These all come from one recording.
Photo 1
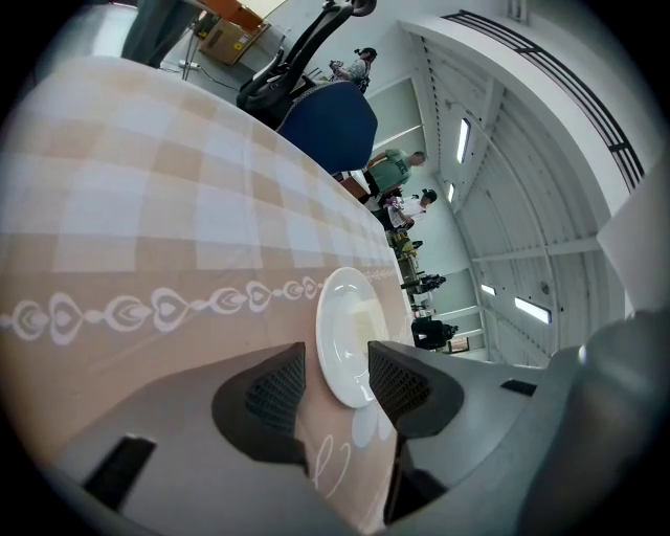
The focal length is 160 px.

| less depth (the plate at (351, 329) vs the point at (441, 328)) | the plate at (351, 329) |
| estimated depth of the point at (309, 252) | 147 millimetres |
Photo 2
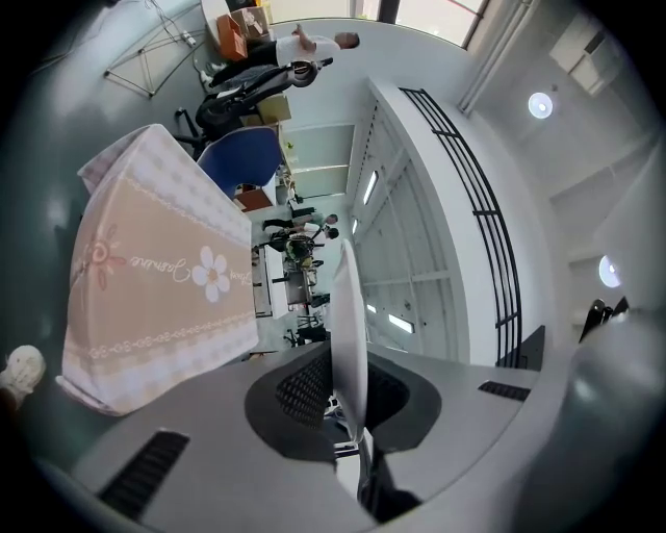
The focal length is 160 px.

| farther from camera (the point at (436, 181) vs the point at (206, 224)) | the point at (436, 181) |
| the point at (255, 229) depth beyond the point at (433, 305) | 528 millimetres |
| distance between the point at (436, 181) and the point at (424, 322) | 2294 millimetres |
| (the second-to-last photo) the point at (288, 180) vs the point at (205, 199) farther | the point at (288, 180) |
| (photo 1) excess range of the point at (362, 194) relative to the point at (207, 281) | 1466 millimetres |
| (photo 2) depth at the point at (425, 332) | 2499 millimetres |
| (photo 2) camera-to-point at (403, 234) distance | 2858 millimetres |
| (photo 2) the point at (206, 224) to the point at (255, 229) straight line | 2622 millimetres |
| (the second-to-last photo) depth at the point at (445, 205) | 4410 millimetres |
